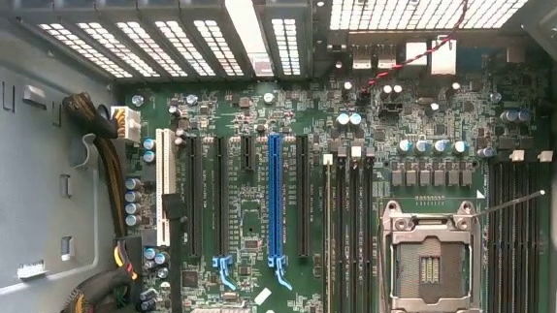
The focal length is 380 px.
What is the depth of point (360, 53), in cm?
27.2
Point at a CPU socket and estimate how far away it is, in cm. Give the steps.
Pixel: (430, 252)
Edge pixels: (378, 268), (480, 268)
Span in the image = 480 - 378 = 102 px
True span ~ 7.8 cm
Depth = focal length * true span / span in the image = 380 * 7.8 / 102 = 29.1 cm
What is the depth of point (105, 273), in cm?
23.4
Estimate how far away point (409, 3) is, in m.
0.22
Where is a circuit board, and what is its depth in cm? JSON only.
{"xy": [229, 122], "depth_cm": 29.1}
